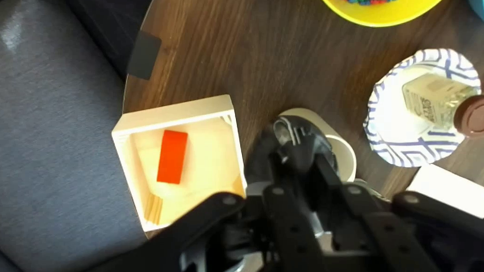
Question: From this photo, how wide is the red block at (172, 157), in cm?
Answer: 3.0 centimetres

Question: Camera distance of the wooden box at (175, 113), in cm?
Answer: 38.9 centimetres

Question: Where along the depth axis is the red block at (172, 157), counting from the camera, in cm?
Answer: 41.7 centimetres

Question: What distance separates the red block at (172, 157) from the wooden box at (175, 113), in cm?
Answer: 6.0 centimetres

